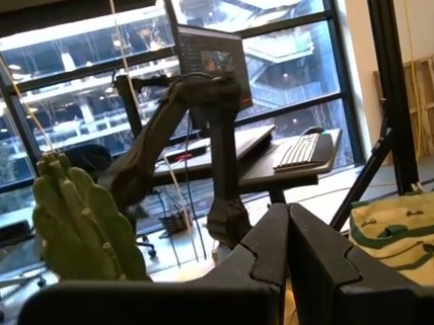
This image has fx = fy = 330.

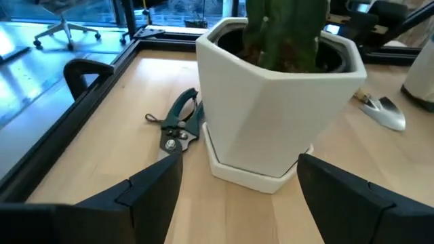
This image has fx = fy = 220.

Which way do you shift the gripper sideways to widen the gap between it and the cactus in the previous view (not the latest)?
right

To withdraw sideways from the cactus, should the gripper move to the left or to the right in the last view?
left

